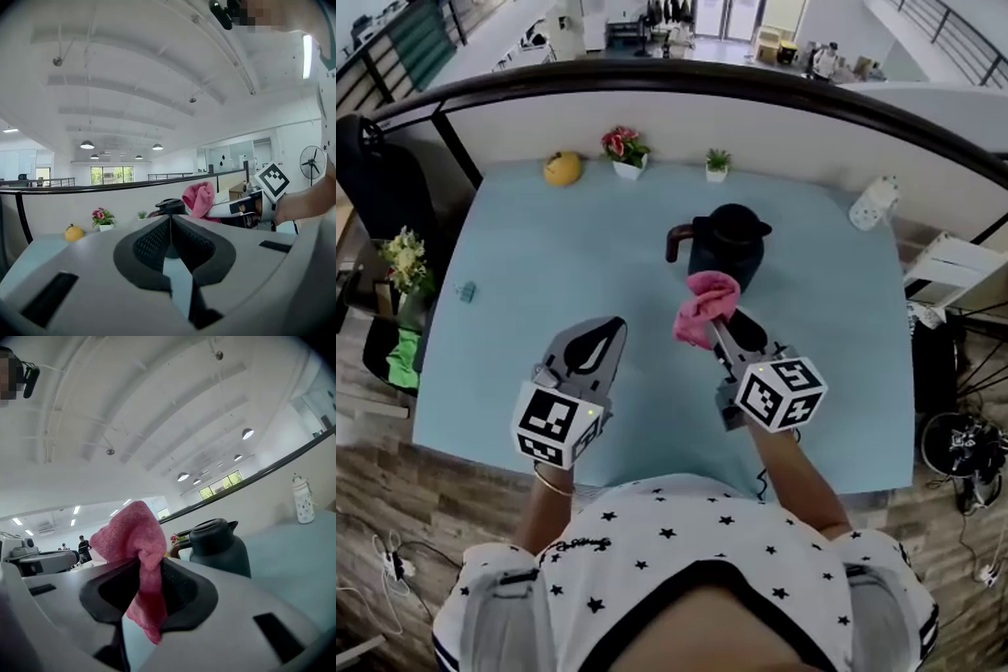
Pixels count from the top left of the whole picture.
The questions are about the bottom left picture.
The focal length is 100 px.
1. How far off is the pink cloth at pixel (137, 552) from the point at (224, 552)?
16.4 cm
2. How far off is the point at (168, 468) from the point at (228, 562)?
551.6 cm
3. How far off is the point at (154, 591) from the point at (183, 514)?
53.5 cm
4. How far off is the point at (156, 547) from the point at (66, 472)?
361.9 cm
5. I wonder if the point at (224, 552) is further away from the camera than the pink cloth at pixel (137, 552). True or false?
true
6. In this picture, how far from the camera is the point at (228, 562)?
15.6 cm
